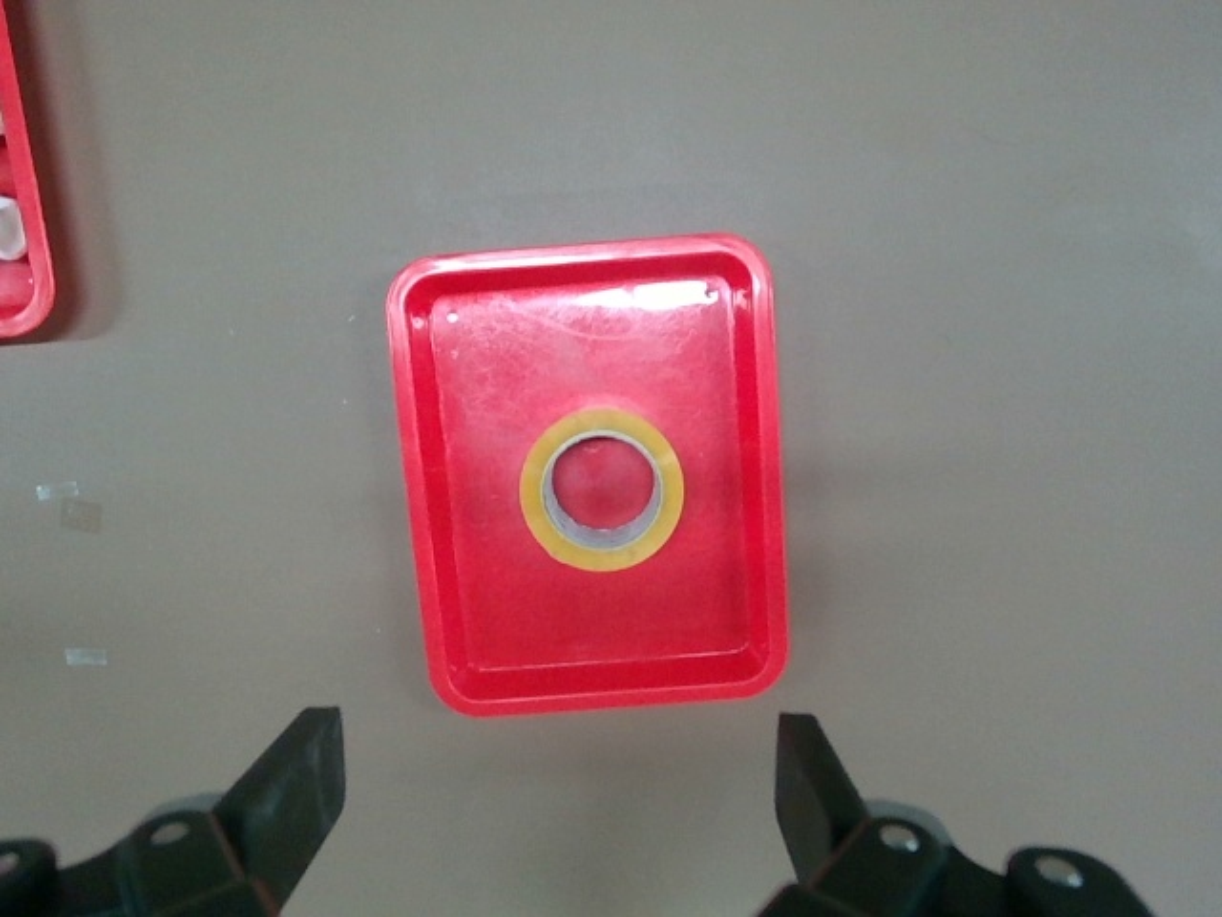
Query: Is the tape at (592, 549)'s width under 19 centimetres? Answer yes or no.
Result: Yes
Query: What does the red tray at (587, 386) measure across? Give it in centimetres. Number only.
Result: 26.2
Query: What distance separates the tape at (592, 549) from the camera? Give it in centimetres. Number only.
Result: 50.5
